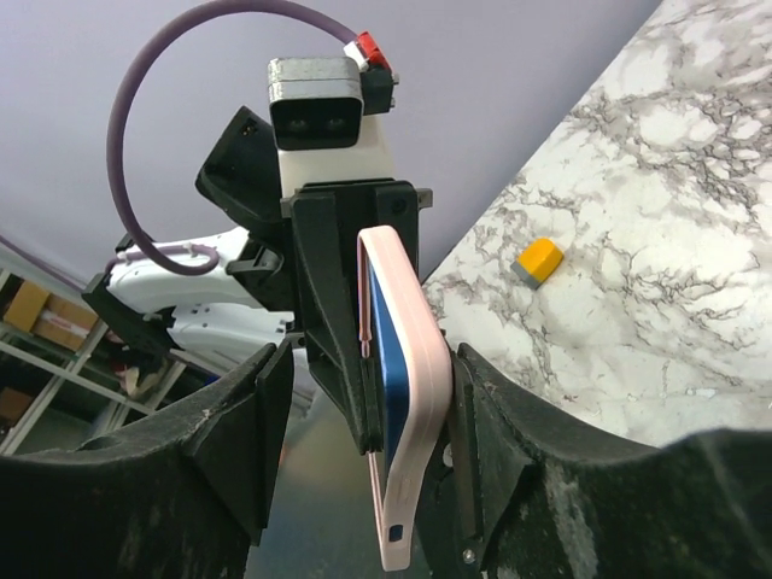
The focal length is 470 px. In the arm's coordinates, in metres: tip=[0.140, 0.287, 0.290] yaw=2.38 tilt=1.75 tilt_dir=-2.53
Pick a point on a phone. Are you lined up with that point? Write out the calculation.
Phone: pixel (416, 373)
Where the gripper would land if lowered vertically: below the picture
Error right in the picture ≈ 0.021 m
Error up in the picture ≈ -0.025 m, ignoring height (the point only appears above the landing spot because of the viewpoint)
Picture right, in the arm's axes = (cos(yaw), sin(yaw)) = (cos(2.38), sin(2.38)) = (-0.724, 0.690)
Picture up, in the arm's axes = (-sin(yaw), cos(yaw)) = (-0.690, -0.724)
Move = error right × picture right + error up × picture up = 0.021 × (-0.724, 0.690) + (-0.025) × (-0.690, -0.724) = (0.002, 0.033) m
Target = tip + move = (0.140, 0.287) + (0.002, 0.033) = (0.142, 0.320) m
Length of the move = √(0.002² + 0.033²) = 0.033 m
Lined up (within 0.02 m)? 0.033 ≥ 0.02, so no
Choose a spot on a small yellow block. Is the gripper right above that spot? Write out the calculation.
Small yellow block: pixel (539, 259)
Where the gripper would land if lowered vertically: below the picture
Error right in the picture ≈ -0.011 m
Error up in the picture ≈ 0.342 m
Picture right, in the arm's axes = (cos(yaw), sin(yaw)) = (cos(2.38), sin(2.38)) = (-0.724, 0.690)
Picture up, in the arm's axes = (-sin(yaw), cos(yaw)) = (-0.690, -0.724)
Move = error right × picture right + error up × picture up = -0.011 × (-0.724, 0.690) + 0.342 × (-0.690, -0.724) = (-0.228, -0.255) m
Target = tip + move = (0.140, 0.287) + (-0.228, -0.255) = (-0.088, 0.032) m
Length of the move = √((-0.228)² + (-0.255)²) = 0.342 m
Lined up (within 0.02 m)? 0.342 ≥ 0.02, so no
